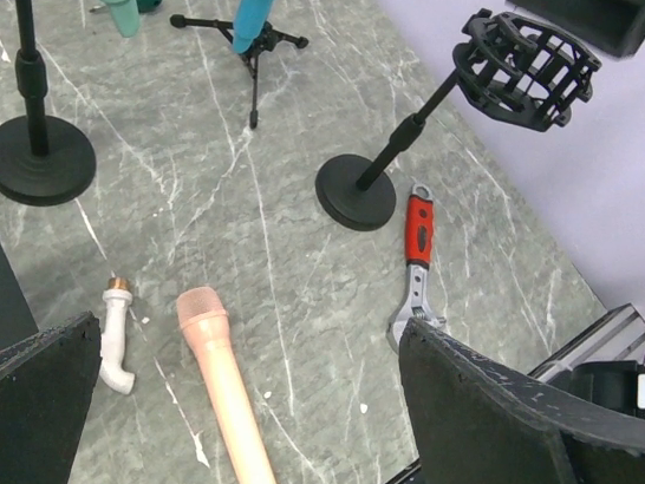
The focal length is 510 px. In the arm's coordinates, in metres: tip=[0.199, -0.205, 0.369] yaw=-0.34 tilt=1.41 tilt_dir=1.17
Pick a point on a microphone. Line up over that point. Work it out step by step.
Microphone: pixel (203, 320)
Where the gripper would land: (126, 471)
Gap right in the picture ≈ 0.047 m
Gap up in the picture ≈ 0.129 m
Picture right, in the arm's axes = (cos(yaw), sin(yaw)) = (cos(-0.34), sin(-0.34)) = (0.943, -0.333)
Picture up, in the arm's axes = (-sin(yaw), cos(yaw)) = (0.333, 0.943)
Move = gap right · picture right + gap up · picture up = 0.047 · (0.943, -0.333) + 0.129 · (0.333, 0.943) = (0.087, 0.106) m
Goal = tip + move = (0.199, -0.205) + (0.087, 0.106) = (0.286, -0.099) m
Distance to move = √(0.087² + 0.106²) = 0.137 m
Lined up before moving (within 0.02 m)? 0.137 ≥ 0.02, so no
